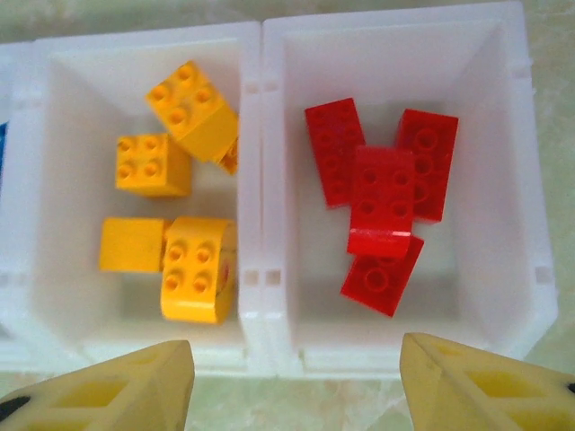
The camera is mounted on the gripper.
For the red plastic brick at pixel (375, 282), the stationary target, which direction must the orange-yellow plastic brick at pixel (200, 259) be moved horizontally in the image?
A) right B) left
A
Compared to the studs-up red brick at pixel (426, 134), is the orange-yellow plastic brick at pixel (200, 259) more to the left or to the right in this photo?
A) right B) left
B
In the photo, do the fingertips sit to the right or to the left of the red arched lego at pixel (384, 171)?
A) left B) right
A
Would the gripper fingertips overshoot the orange-yellow plastic brick at pixel (200, 259) given a forward move of 20 centimetres?
A) No B) Yes
B
do the fingertips overshoot the red plastic brick at pixel (375, 282) when the gripper goes 5 centimetres forward?
A) Yes B) No
B
